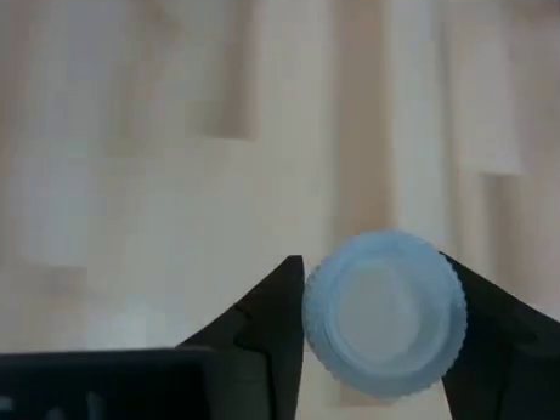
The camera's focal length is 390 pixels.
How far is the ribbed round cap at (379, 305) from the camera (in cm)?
7.1
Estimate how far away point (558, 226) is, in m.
0.248
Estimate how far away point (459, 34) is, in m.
0.278
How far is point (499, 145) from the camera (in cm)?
25.8
